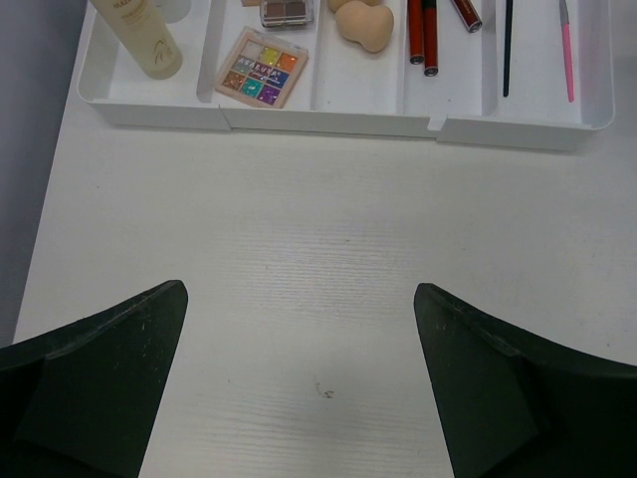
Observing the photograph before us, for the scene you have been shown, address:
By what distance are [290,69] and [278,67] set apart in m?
0.012

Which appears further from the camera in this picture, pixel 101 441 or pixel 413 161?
pixel 413 161

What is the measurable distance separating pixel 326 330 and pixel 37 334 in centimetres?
25.9

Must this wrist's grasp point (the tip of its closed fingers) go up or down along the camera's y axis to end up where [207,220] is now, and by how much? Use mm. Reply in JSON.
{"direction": "up", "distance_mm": 40}

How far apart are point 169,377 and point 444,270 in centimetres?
25.1

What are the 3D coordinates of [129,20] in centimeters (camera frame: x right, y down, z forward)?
(-15.2, -18.5, 31.6)

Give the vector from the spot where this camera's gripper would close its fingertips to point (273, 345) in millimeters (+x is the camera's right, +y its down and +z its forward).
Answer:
(-29, 67, 179)

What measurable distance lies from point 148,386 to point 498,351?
0.321ft

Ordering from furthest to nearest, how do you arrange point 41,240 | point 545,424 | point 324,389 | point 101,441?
point 41,240 → point 324,389 → point 101,441 → point 545,424

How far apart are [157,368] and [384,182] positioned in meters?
0.273

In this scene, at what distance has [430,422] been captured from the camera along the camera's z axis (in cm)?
30.9

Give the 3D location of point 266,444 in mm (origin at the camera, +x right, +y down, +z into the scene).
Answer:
(-39, 161, 313)

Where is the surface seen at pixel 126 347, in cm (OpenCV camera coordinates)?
(-5.0, 2.7, 10.3)

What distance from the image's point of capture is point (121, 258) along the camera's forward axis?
35.3cm

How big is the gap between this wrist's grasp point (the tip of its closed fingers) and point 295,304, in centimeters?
18.9

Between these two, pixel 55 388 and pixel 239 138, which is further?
pixel 239 138

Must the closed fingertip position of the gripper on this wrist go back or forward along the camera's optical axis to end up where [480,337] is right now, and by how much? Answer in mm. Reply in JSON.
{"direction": "back", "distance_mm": 58}

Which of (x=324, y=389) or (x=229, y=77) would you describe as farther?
(x=229, y=77)

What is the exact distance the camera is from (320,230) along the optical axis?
34.7 cm

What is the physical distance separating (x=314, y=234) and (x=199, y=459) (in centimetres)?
20.9

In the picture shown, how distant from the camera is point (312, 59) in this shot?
0.376 meters

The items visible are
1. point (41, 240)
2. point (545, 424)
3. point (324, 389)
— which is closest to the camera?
point (545, 424)

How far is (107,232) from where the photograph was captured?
36.0 centimetres

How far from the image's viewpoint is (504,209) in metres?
0.340

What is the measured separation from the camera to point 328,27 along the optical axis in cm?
38.4

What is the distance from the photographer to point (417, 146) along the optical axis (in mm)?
357

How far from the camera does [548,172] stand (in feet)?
1.131
